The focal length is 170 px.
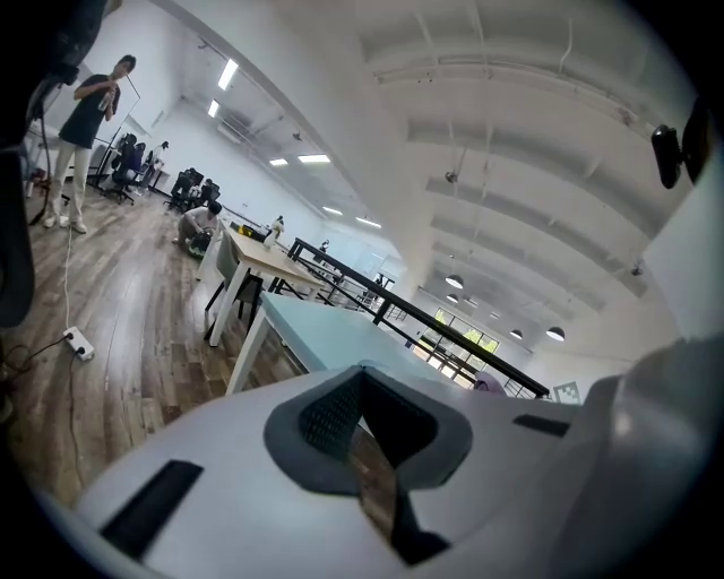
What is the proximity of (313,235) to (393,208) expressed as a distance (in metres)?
4.31

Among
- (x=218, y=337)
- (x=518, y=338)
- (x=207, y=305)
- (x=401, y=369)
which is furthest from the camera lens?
(x=518, y=338)

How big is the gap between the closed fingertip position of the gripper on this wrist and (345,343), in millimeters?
562

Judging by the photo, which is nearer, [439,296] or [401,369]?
[401,369]

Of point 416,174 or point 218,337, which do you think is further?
point 416,174

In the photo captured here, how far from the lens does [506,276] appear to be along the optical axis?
4.59 metres

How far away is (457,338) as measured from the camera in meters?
1.10

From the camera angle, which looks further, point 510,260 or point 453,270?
point 453,270

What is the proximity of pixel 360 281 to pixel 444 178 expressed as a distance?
3.39 meters

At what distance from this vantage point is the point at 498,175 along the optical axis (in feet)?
7.52

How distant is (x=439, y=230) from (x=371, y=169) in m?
3.33

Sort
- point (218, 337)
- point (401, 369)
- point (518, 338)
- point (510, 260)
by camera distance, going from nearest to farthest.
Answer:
point (401, 369)
point (218, 337)
point (510, 260)
point (518, 338)

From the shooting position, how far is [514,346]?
4.80 meters

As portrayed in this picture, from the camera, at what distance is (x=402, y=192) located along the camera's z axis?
3360 mm

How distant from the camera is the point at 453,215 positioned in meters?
4.28

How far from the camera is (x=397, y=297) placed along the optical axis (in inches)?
55.07

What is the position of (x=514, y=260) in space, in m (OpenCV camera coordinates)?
(4.124, -0.626, 3.731)

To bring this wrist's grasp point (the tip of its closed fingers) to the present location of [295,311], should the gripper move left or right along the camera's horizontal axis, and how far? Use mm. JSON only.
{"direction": "left", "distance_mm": 269}

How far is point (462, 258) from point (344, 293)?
5.35 m

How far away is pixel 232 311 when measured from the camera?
1.56 m

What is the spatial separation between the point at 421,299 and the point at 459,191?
4152mm

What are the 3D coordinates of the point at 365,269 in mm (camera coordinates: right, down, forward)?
(123, -493, 5986)

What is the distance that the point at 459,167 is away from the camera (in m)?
2.13

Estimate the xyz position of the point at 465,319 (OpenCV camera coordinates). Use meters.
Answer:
(3.843, 1.342, 5.749)

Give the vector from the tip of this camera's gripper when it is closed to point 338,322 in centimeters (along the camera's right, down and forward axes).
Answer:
(-12.3, 13.7, 70.1)

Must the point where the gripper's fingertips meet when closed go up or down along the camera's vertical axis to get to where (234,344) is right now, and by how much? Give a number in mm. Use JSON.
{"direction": "down", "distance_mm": 453}

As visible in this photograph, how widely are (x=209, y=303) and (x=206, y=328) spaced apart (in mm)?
281
